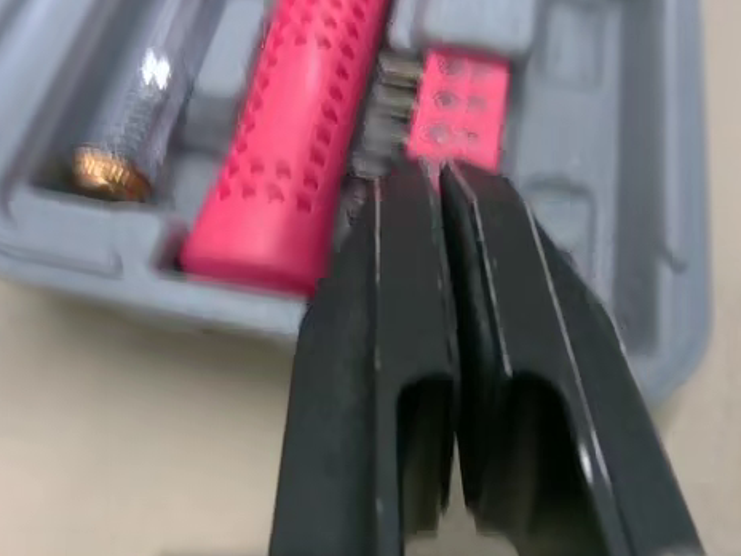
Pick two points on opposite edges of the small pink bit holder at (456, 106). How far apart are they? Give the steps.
Physical span ≈ 1.6 cm
Edges: (416, 100), (505, 114)
Span in pixels = sqrt((505 - 416)^2 + (114 - 100)^2) = 90 px
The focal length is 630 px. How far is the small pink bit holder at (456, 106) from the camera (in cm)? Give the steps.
Depth = focal length * physical span / span in pixels = 630 * 1.6 / 90 = 11.2 cm
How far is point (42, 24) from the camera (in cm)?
10.6
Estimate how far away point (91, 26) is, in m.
0.11
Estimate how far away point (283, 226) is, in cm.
9.8
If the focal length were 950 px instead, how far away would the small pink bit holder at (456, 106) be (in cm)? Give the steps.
Depth = focal length * physical span / span in pixels = 950 * 1.6 / 90 = 16.9 cm
